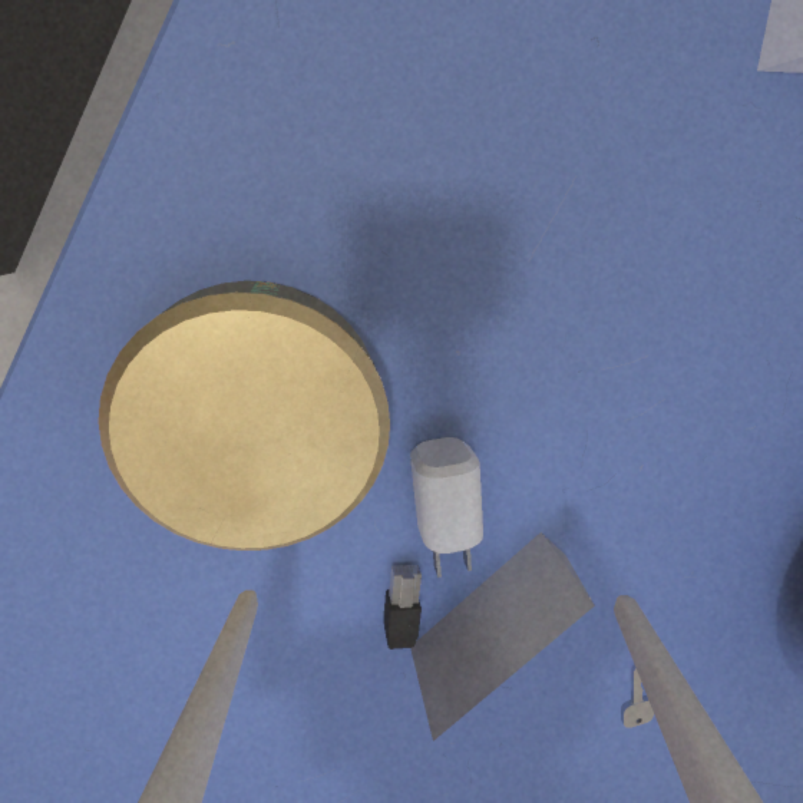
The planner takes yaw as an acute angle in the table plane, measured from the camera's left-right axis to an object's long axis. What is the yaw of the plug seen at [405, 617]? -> 85°
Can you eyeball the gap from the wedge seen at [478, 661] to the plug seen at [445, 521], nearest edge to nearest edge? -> 24 millimetres
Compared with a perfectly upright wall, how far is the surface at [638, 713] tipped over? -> 89°
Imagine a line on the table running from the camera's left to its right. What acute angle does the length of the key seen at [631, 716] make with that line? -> 80°
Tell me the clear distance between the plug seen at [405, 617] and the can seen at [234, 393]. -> 48 millimetres
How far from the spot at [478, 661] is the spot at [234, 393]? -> 146 millimetres
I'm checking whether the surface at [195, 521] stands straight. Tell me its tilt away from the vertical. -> 90°
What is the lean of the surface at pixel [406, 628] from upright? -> 90°
